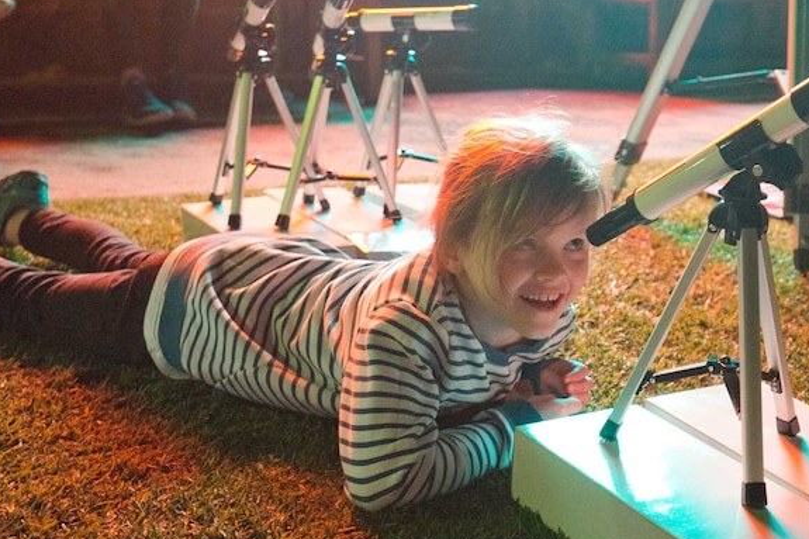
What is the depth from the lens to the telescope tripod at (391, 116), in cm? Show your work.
Edge pixels: (401, 21), (424, 161)
Actual size across the line of sight ≈ 31.7 cm
Size in pixels = √((424 - 401)² + (161 - 21)²) = 142 px
Focal length ≈ 1020 px
Depth = focal length × actual size / size in pixels = 1020 × 31.7 / 142 = 227.7 cm
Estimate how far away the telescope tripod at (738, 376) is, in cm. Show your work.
Edge pixels: (743, 170), (614, 441)
Actual size across the line of sight ≈ 29.5 cm
Size in pixels = √((743 - 614)² + (441 - 170)²) = 300 px
Depth = focal length × actual size / size in pixels = 1020 × 29.5 / 300 = 100.3 cm
